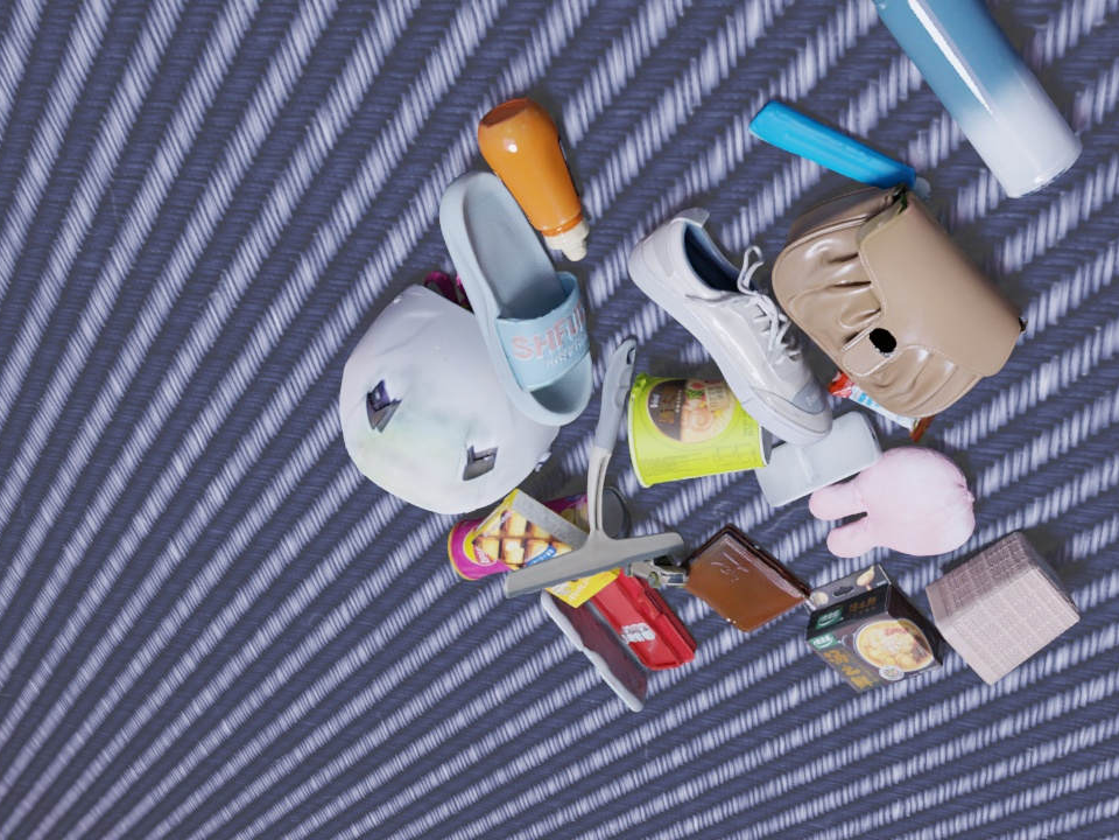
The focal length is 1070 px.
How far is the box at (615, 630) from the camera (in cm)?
123.4
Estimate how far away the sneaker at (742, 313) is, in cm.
94.1
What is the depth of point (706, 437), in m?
0.97
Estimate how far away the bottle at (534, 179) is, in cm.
93.7
